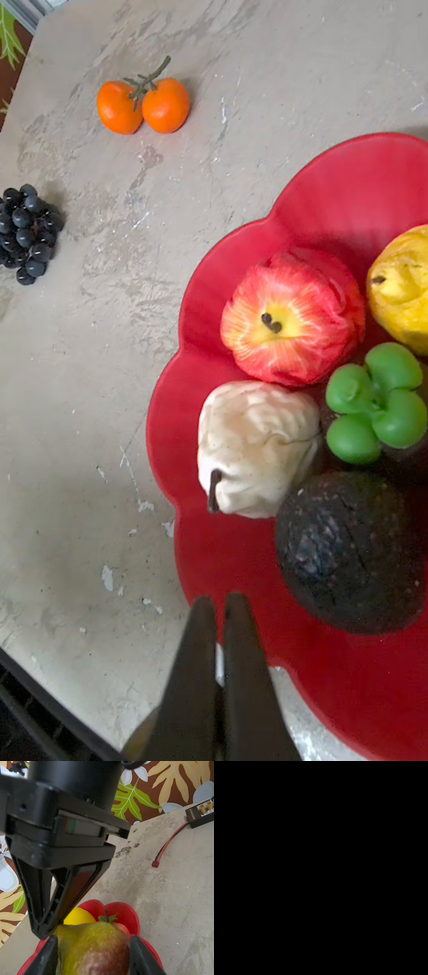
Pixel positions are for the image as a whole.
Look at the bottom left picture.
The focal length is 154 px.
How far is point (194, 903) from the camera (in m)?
0.23
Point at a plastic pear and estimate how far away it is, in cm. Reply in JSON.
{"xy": [93, 957], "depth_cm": 7.6}
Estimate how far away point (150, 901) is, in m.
0.28
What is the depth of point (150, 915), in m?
0.26
